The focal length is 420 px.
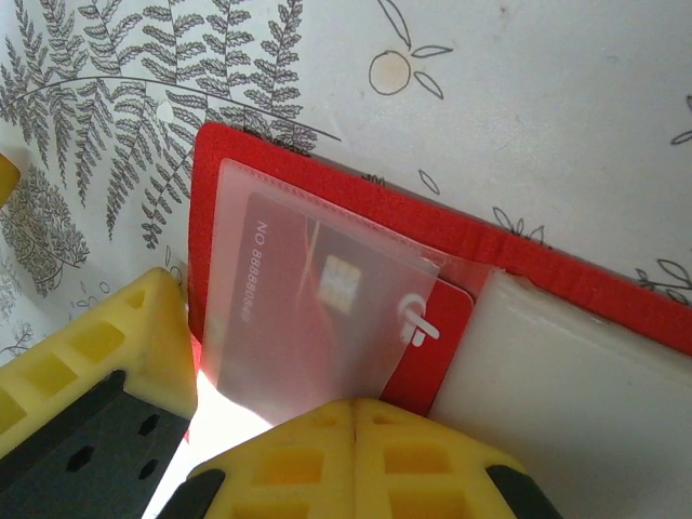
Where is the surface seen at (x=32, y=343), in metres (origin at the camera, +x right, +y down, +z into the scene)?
(-0.155, 0.041, 0.204)

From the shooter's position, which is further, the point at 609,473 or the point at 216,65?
the point at 216,65

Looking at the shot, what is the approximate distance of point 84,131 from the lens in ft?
0.451

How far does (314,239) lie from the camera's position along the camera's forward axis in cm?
9.0

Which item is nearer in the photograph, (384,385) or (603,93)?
(603,93)

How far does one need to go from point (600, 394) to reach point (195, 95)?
10.8 cm

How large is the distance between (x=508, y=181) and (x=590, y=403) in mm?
38

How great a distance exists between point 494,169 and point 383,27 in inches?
1.30

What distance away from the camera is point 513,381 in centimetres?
7.0

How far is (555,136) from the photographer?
6.6 cm

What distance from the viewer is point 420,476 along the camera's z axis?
0.061 meters

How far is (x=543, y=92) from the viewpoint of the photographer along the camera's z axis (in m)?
0.065

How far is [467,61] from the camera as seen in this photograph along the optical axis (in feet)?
0.231

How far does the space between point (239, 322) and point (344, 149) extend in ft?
0.173

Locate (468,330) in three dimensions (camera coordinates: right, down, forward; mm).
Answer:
(21, 13, 76)

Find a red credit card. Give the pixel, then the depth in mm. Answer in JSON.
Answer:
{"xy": [449, 324], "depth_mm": 78}

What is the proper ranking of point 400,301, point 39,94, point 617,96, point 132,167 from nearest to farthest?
point 617,96 < point 400,301 < point 132,167 < point 39,94

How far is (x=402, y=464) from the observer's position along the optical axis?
0.073m
